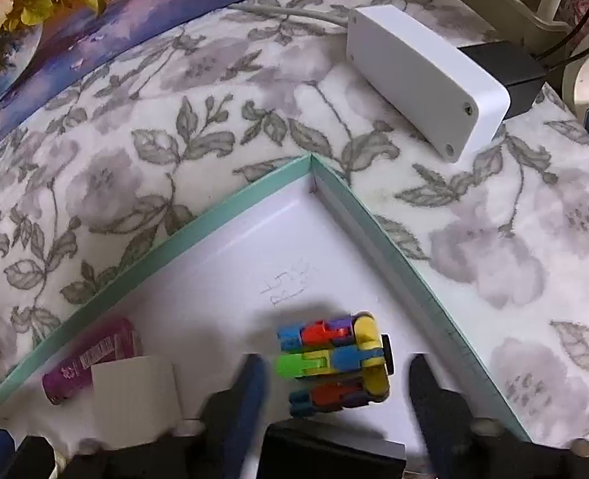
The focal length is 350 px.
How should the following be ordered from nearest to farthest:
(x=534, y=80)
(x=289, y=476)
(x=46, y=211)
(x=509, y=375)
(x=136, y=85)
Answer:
(x=289, y=476) < (x=509, y=375) < (x=534, y=80) < (x=46, y=211) < (x=136, y=85)

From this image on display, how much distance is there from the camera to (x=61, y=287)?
0.635 ft

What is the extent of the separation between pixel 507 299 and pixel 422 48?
0.14 metres

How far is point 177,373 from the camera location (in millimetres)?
160

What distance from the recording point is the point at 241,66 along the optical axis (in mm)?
237

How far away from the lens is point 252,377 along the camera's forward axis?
0.10 m

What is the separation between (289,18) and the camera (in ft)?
0.84

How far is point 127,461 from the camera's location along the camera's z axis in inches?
2.54

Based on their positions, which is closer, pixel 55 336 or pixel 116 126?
pixel 55 336

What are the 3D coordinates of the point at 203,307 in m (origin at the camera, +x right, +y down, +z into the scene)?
(-0.047, 0.034, 0.170)

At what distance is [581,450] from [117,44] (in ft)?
1.37

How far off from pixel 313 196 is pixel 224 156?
0.211 feet

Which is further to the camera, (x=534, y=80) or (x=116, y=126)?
(x=116, y=126)

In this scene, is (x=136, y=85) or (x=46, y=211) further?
(x=136, y=85)

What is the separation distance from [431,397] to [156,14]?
1.198 feet

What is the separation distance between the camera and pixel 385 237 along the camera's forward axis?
0.14 meters

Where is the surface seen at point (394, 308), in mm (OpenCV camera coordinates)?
(47, 32, 156)

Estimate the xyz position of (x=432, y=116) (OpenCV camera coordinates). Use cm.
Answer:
(7.4, -7.0, 17.4)

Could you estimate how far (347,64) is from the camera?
0.22 metres

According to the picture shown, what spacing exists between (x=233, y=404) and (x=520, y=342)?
0.14 meters

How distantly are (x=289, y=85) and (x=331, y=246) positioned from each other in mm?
122

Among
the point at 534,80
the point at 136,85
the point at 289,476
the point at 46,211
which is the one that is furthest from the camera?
the point at 136,85

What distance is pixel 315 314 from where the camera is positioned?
161mm
